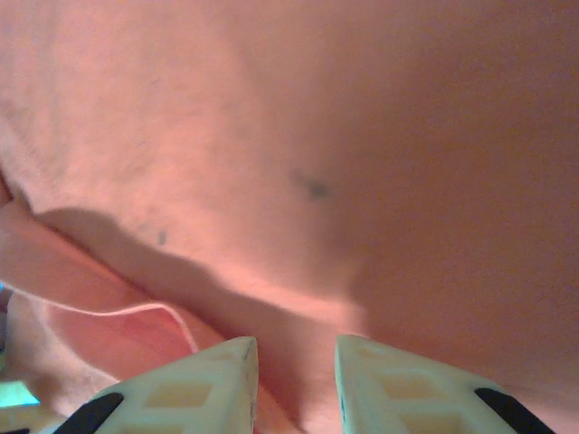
Euclidean distance, fingertips → the cloth at pixel (294, 175)? Use centimetres. No need to be exact.
Answer: Estimated at 5cm.
